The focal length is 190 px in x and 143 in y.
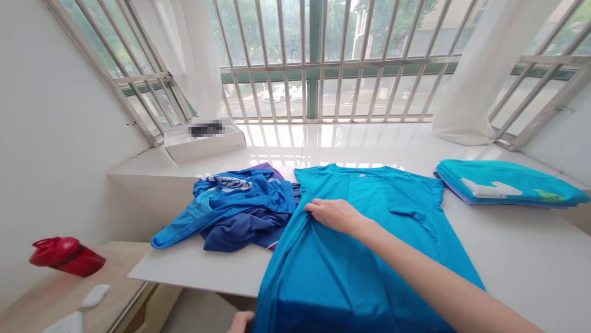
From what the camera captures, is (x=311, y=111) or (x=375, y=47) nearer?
(x=375, y=47)

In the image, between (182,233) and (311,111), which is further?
(311,111)

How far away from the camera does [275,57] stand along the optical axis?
0.958 m

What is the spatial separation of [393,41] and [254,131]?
3.293 feet

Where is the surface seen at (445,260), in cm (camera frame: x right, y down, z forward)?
(27.5, 22.7, 37.9)

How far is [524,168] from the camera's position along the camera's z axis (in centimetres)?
52.7

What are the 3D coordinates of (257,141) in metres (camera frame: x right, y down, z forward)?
(-0.298, -0.252, 1.438)

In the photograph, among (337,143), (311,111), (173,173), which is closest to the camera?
(173,173)

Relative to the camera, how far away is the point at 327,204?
429mm

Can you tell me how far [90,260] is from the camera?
666 millimetres

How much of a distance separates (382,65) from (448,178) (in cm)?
81.9

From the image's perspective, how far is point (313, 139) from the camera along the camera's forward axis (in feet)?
4.480

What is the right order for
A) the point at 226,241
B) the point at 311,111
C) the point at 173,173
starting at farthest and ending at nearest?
1. the point at 311,111
2. the point at 173,173
3. the point at 226,241

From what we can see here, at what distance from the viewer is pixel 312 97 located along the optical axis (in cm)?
112.7

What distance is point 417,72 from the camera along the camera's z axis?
935 mm

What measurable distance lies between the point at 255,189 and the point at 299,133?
3.019 feet

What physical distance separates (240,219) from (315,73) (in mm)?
1057

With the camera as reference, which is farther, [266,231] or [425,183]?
[425,183]

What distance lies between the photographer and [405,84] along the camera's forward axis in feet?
3.231

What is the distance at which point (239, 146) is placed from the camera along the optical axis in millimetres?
971

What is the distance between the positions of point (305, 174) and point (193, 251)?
384 mm

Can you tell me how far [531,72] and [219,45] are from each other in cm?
135.4

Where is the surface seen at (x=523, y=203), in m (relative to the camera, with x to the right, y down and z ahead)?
(0.510, 0.107, 0.454)
